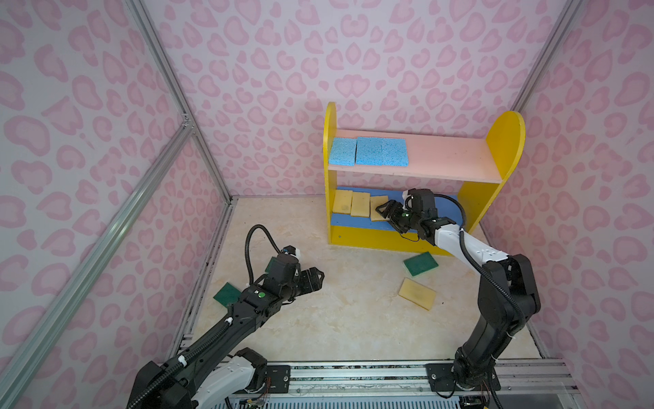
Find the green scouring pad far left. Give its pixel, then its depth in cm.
(227, 293), 89.9 cm
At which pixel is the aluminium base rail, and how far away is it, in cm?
(403, 381), 75.2 cm
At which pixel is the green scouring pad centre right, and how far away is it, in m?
(416, 265), 0.980 m
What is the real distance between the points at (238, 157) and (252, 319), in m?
0.778
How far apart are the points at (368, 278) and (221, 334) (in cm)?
59.0
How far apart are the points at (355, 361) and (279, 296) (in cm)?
36.2
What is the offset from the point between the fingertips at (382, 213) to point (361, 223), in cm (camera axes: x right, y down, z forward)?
-7.5, 3.6, 1.3
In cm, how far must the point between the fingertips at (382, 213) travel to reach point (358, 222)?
9.3
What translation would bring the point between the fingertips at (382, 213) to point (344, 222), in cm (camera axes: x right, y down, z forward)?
-13.8, 3.0, 1.6
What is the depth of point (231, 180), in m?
1.196
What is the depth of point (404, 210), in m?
0.836
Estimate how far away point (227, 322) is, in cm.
50.8
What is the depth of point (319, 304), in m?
0.898
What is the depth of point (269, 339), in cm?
82.7
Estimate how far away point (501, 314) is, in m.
0.482
